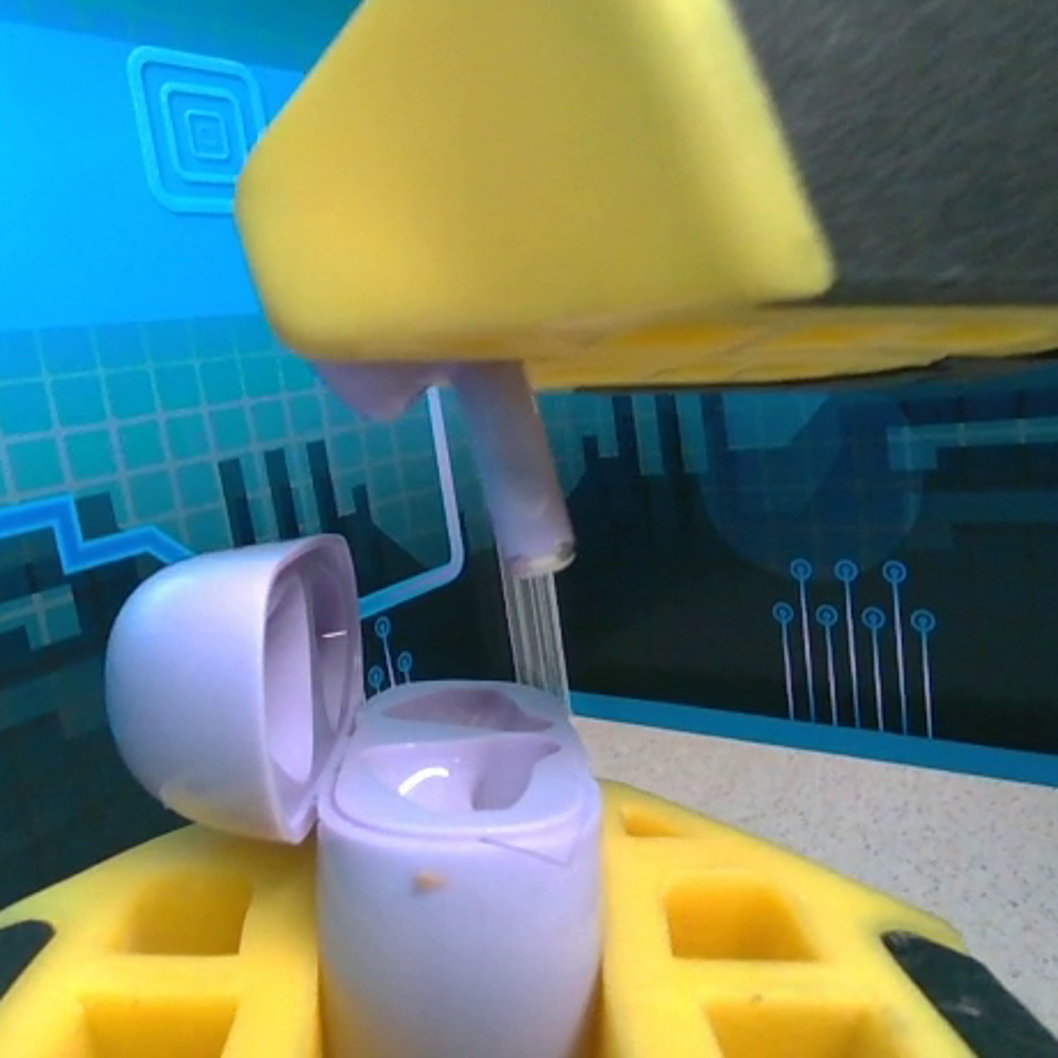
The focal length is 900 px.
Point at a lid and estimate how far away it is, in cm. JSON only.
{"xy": [233, 668], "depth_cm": 6.0}
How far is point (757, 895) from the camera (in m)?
0.068
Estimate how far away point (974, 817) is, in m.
0.573
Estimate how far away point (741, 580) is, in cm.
78.3
